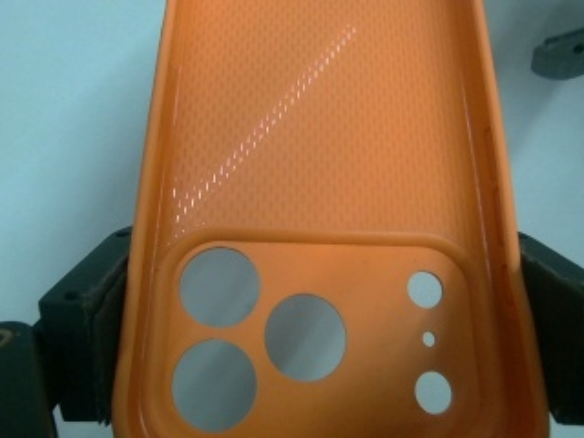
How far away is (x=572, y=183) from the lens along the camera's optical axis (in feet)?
0.63

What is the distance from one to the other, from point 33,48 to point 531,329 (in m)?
0.22

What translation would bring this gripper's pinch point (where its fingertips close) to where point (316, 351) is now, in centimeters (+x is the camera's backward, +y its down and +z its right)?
(-4.5, 4.5, 0.4)

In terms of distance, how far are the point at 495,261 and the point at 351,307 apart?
33 mm

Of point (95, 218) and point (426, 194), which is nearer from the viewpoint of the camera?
point (426, 194)

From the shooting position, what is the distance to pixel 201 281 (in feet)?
0.53

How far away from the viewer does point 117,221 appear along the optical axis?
0.539 feet

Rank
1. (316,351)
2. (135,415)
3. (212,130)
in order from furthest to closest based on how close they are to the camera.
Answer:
(316,351) > (212,130) > (135,415)

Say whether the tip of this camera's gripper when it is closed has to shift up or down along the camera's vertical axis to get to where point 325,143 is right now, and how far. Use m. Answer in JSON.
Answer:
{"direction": "up", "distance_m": 0.026}

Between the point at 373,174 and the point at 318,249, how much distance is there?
0.074 ft

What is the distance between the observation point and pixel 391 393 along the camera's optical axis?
0.260 feet

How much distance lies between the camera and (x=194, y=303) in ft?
0.52

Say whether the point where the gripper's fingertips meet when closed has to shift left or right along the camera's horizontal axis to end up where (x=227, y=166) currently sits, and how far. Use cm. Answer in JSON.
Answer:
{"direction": "left", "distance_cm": 2.1}

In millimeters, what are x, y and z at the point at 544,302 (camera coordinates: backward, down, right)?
(-75, 15, 47)

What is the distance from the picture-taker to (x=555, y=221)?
0.19 metres

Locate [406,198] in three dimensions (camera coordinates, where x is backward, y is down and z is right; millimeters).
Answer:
(-92, -5, 26)

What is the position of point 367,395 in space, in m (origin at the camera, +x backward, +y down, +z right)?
(-0.079, 0.035, 0.015)

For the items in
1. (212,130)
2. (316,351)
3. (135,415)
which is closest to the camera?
(135,415)

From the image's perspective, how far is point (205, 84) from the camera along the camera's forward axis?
0.10m

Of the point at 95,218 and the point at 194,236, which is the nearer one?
the point at 194,236

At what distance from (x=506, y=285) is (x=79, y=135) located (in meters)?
0.17

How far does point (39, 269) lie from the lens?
0.511 feet

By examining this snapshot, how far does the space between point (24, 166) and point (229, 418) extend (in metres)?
0.14

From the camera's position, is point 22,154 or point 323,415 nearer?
point 323,415

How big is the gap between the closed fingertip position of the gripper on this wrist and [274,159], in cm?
3.2

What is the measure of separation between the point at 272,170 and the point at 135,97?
0.12 meters

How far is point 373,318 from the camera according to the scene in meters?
0.08
